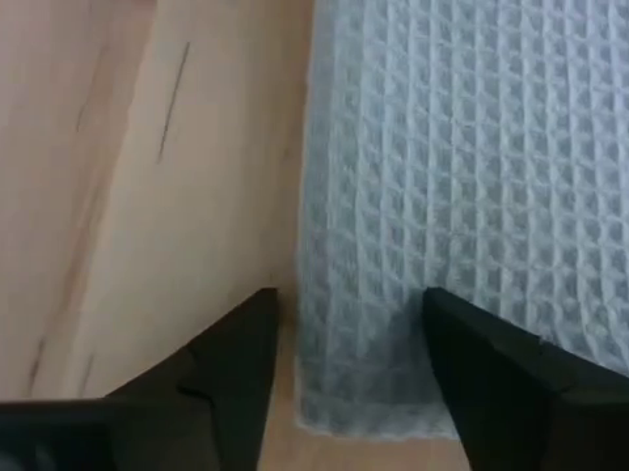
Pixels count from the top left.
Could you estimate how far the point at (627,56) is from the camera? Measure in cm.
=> 12.1 centimeters
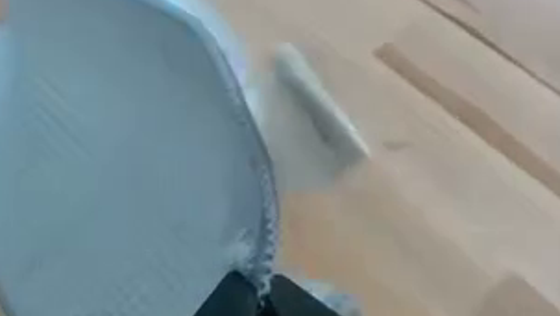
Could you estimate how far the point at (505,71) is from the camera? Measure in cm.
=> 34.6 centimeters
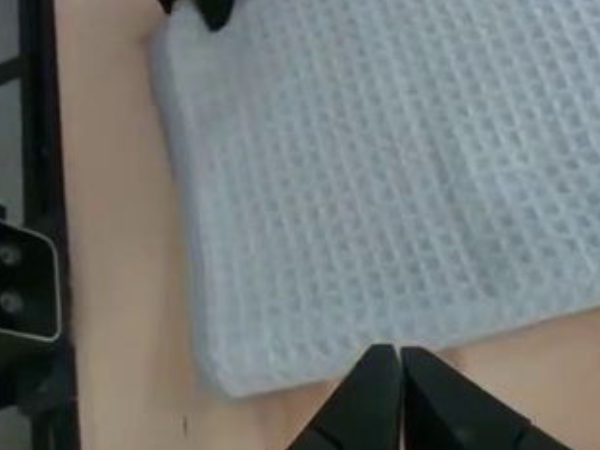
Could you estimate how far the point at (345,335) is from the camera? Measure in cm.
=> 20.6 centimeters
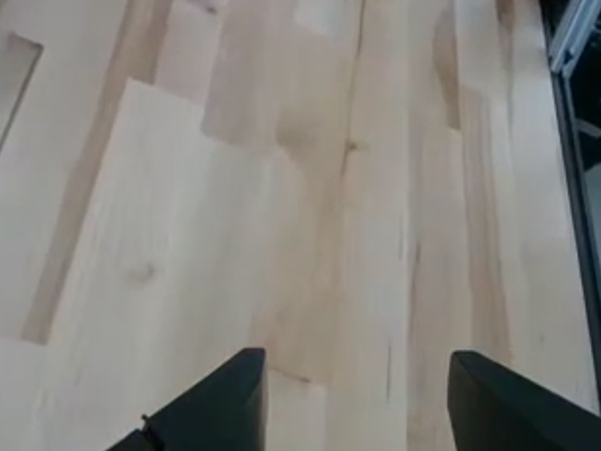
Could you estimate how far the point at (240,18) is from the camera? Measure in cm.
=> 40.0 centimeters
